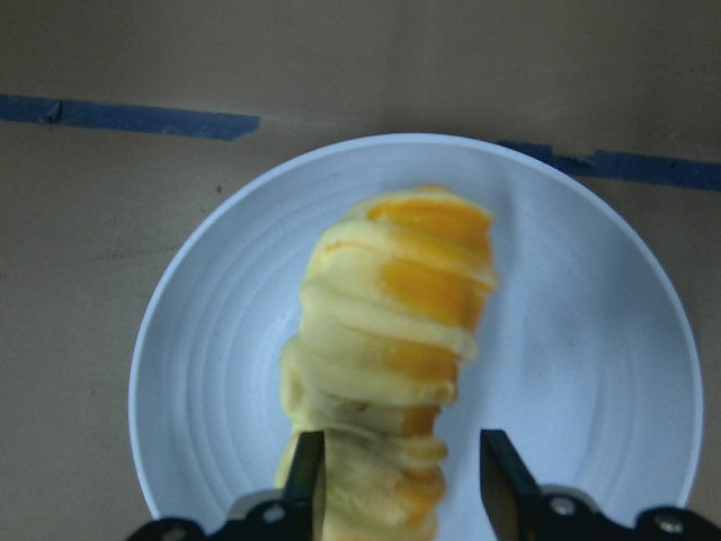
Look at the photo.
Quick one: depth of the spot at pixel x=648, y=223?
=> 7.6 inches
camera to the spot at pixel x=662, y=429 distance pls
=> 7.4 inches
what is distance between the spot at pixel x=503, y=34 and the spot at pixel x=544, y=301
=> 3.9 inches
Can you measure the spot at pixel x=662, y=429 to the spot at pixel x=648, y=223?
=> 3.0 inches
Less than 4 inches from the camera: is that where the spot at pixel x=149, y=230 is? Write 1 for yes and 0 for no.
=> 0
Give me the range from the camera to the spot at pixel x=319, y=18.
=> 7.5 inches
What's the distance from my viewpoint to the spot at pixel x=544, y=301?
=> 7.8 inches
